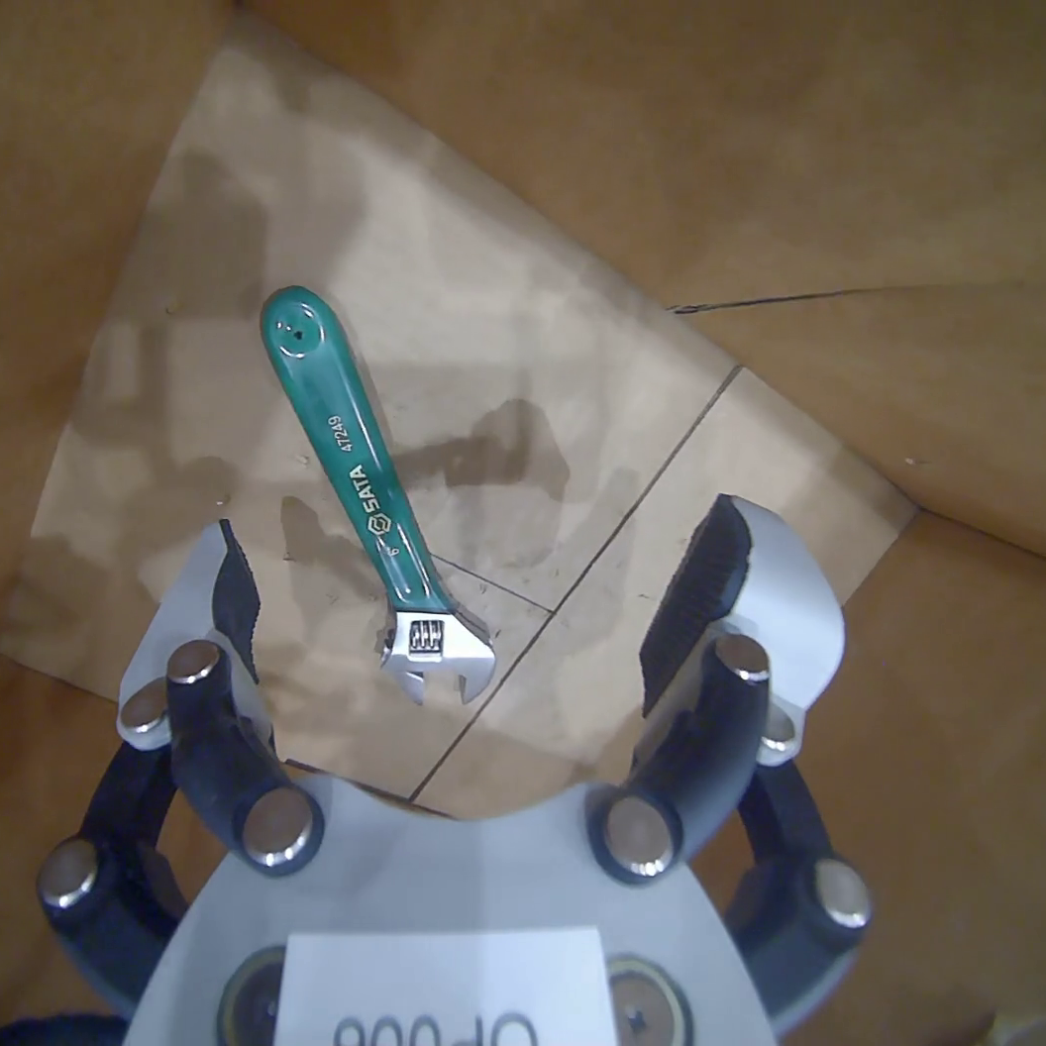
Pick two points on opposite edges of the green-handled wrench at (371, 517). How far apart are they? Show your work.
Actual size ≈ 14.1 cm
Endpoints: (267, 301), (445, 669)
Size in pixels = √((445 − 267)² + (669 − 301)²) = 409 px
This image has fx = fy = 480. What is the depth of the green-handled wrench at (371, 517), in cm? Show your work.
Distance = focal length × actual size ÷ size in pixels = 480 × 14.1 ÷ 409 = 16.5 cm
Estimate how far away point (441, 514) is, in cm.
16.5
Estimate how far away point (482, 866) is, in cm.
5.4
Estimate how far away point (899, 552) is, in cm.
17.3
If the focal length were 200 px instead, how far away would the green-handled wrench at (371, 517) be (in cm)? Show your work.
Distance = focal length × actual size ÷ size in pixels = 200 × 14.1 ÷ 409 = 6.9 cm
